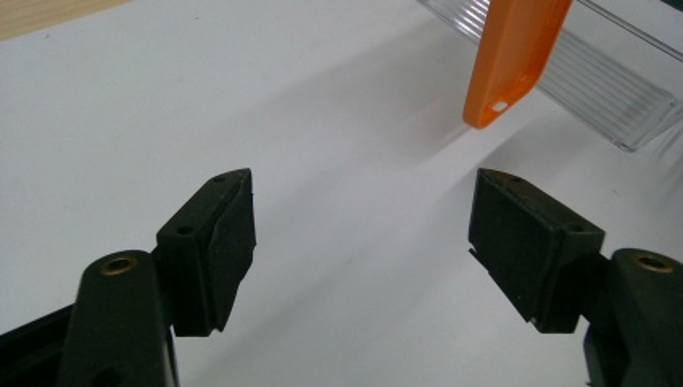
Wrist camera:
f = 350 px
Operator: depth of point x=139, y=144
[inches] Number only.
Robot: 9.4
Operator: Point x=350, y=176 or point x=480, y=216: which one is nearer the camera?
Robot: point x=480, y=216
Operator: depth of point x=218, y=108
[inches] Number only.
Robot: 10.2
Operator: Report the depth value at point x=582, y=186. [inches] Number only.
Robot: 10.0
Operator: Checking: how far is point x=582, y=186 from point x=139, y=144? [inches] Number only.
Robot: 12.5
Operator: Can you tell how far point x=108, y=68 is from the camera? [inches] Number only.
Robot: 10.6
